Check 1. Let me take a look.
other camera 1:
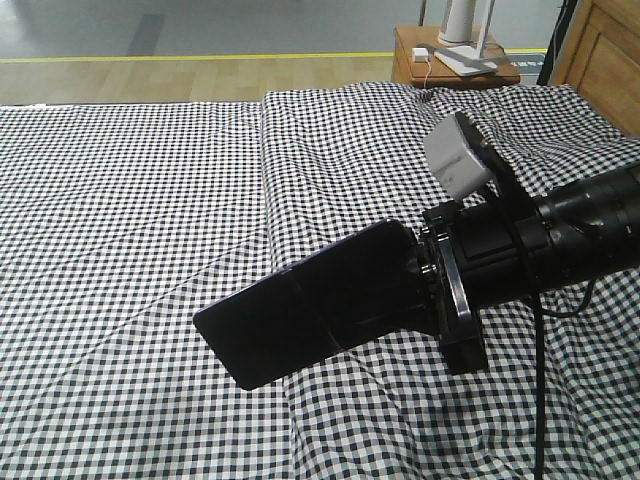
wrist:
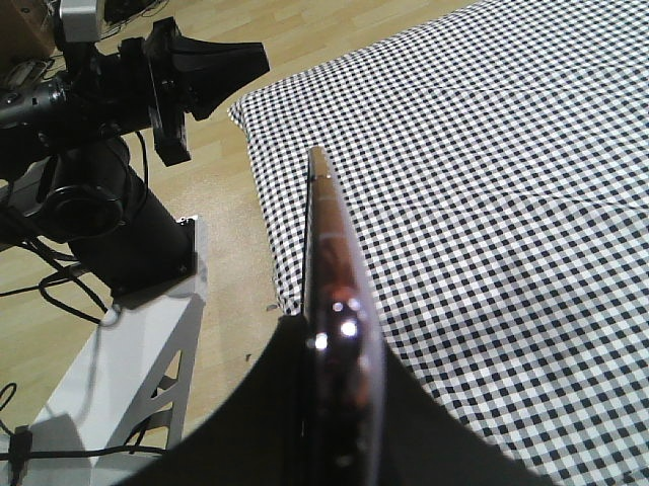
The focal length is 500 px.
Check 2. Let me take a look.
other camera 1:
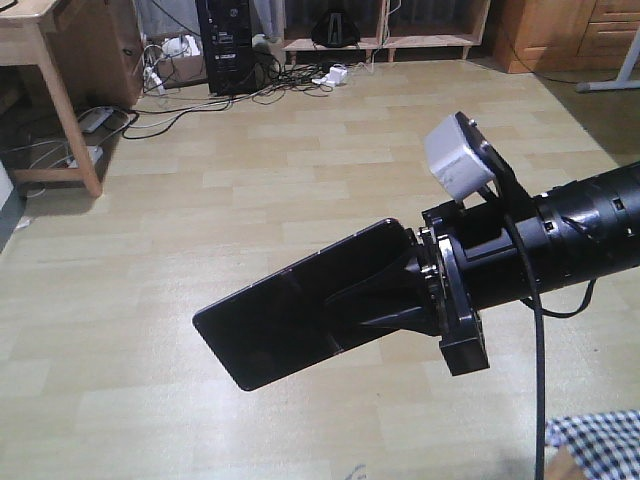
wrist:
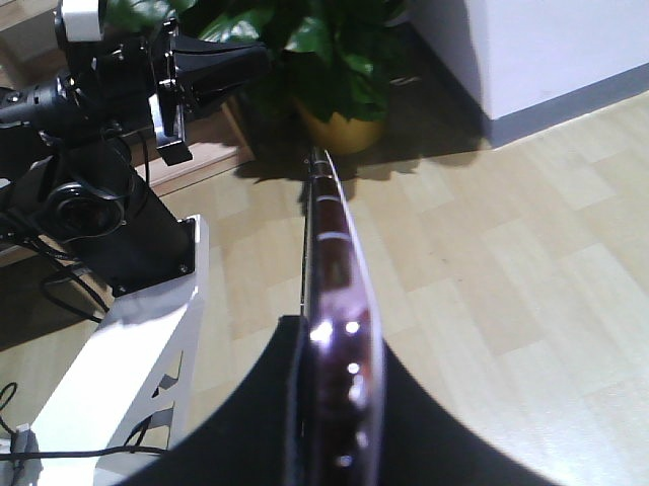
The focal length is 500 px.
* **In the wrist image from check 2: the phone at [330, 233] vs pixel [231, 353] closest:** The phone at [330, 233].
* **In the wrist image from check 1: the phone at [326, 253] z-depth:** 10.7 cm.
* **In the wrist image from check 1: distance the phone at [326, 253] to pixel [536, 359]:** 62.6 cm.
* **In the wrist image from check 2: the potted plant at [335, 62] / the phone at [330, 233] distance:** 126.4 cm.
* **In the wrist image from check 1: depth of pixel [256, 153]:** 109.7 cm.
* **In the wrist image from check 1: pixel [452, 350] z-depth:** 68.5 cm.
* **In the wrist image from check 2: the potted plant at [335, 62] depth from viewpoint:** 129.4 cm.
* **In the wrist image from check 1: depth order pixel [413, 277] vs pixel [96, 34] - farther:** Pixel [413, 277].
